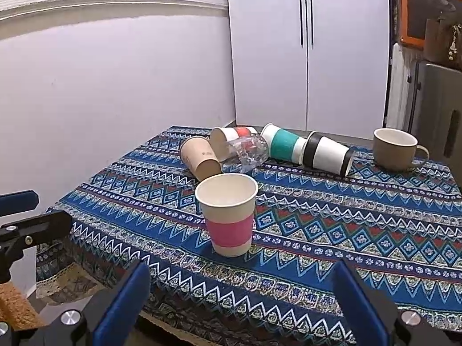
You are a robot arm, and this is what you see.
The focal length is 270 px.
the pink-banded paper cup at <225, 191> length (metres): 0.11
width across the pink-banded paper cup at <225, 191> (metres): 0.06
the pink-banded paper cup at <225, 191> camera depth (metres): 0.34
